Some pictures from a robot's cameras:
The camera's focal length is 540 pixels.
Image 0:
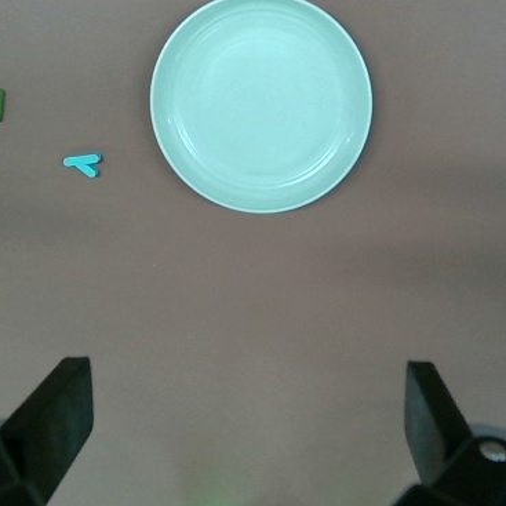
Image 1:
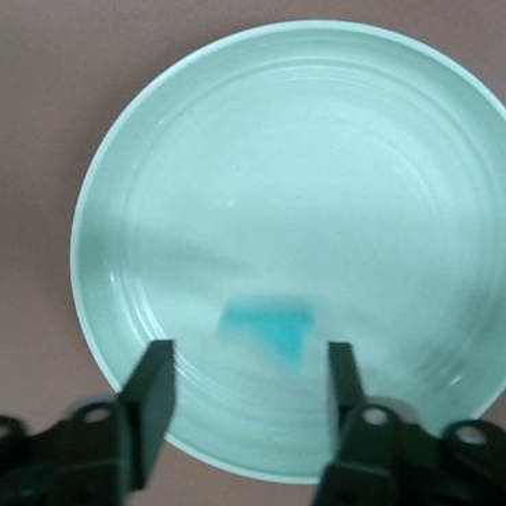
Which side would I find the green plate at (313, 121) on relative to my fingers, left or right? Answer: Right
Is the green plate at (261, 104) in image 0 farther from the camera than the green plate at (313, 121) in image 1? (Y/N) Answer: Y
